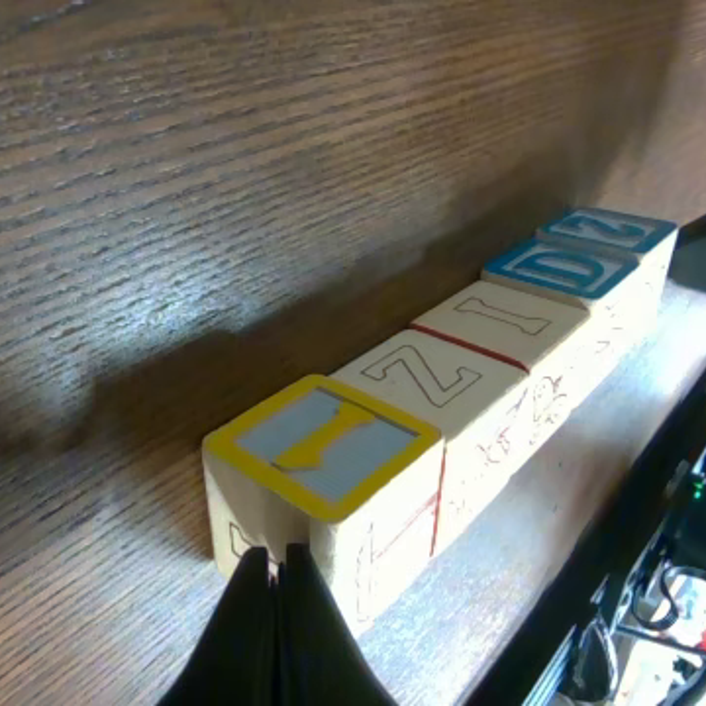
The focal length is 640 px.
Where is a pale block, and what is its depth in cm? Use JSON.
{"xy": [448, 383], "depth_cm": 11.7}
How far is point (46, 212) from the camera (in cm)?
7.3
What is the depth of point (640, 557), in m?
0.373
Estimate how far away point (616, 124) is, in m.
0.188
